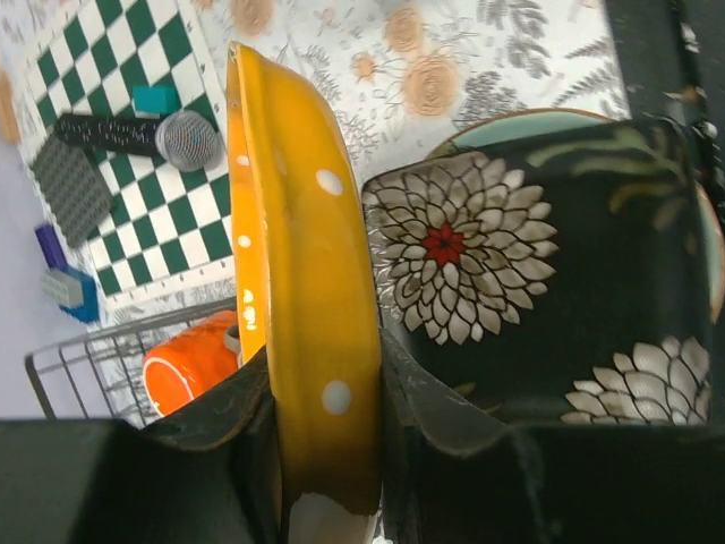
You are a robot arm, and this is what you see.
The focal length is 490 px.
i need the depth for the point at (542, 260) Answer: 0.303 meters from the camera.
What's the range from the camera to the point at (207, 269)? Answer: Somewhere near 0.505 meters.
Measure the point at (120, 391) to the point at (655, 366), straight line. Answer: It's about 0.657 meters.
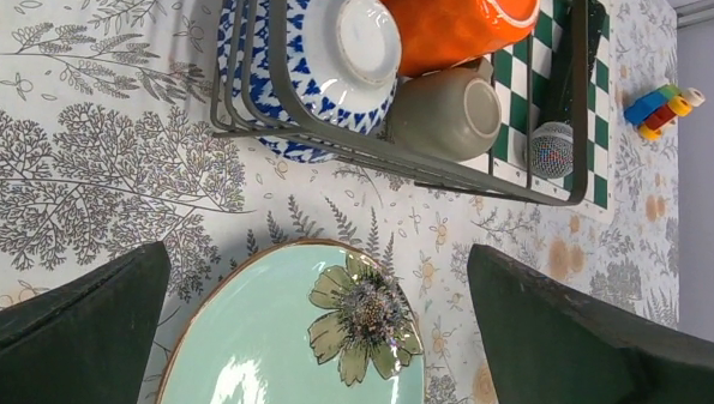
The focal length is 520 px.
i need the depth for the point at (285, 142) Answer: 0.283 meters from the camera.
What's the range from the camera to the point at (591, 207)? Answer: Somewhere near 0.619 meters.
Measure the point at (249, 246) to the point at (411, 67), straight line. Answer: It's about 0.163 meters.
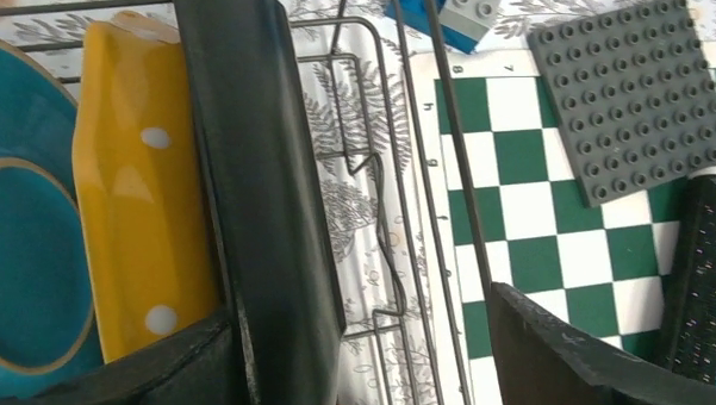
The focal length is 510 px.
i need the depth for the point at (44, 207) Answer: 0.210 meters from the camera.
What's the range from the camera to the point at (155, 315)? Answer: Somewhere near 0.117 meters.
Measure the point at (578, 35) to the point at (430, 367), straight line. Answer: It's about 0.249 meters.
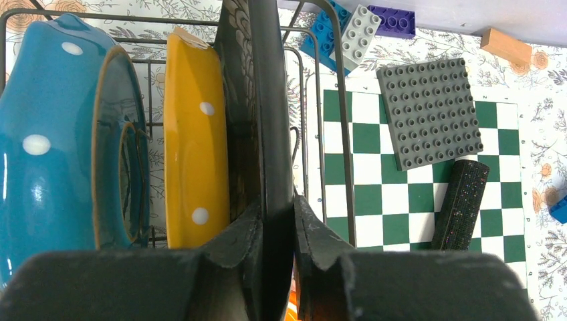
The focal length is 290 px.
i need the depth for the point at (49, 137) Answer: 0.115 meters from the camera.
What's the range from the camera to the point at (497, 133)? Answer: Somewhere near 0.397 meters.
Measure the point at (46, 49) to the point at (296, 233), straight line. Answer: It's about 0.140 meters.
